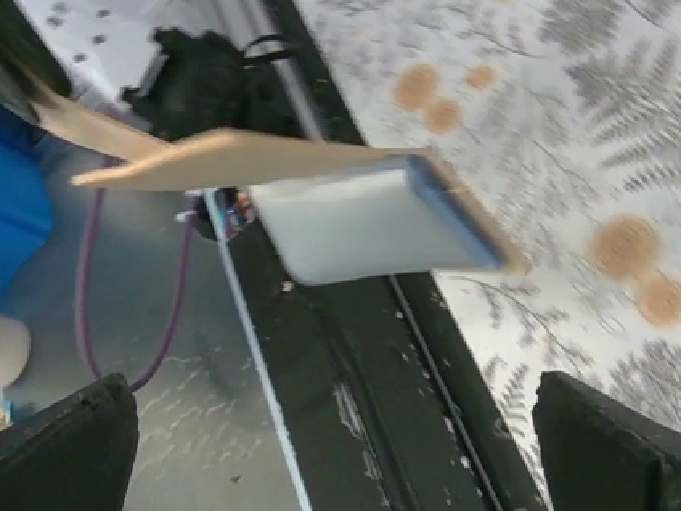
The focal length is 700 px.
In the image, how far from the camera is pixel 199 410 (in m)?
0.573

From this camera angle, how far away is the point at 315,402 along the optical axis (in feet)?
1.659

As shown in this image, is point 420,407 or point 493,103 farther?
point 493,103

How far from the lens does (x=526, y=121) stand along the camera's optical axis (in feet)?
1.595

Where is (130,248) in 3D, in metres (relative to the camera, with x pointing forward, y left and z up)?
(0.697, 0.210, 0.007)

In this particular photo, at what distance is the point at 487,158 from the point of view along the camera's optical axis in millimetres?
495

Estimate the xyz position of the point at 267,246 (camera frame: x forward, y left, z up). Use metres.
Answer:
(0.585, 0.061, 0.007)

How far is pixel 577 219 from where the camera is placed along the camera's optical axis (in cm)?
44.1

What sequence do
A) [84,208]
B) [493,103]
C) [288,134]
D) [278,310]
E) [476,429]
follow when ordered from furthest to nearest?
[84,208]
[288,134]
[278,310]
[493,103]
[476,429]

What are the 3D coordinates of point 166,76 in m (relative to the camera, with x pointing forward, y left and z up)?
(0.499, 0.123, 0.126)

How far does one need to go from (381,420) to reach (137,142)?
322mm

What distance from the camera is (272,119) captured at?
607 mm

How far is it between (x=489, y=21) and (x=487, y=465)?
32.4 centimetres

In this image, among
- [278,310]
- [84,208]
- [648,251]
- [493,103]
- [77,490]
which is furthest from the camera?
[84,208]

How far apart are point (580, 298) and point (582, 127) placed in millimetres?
116

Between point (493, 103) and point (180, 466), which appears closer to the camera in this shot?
point (493, 103)

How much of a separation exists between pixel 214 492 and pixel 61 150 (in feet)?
1.629

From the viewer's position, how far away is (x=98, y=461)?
0.123 metres

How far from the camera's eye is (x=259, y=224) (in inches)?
23.54

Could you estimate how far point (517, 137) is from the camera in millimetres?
485

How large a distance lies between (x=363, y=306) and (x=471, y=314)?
0.087 metres

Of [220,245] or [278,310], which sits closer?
[278,310]

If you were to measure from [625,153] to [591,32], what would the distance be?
9.6 cm
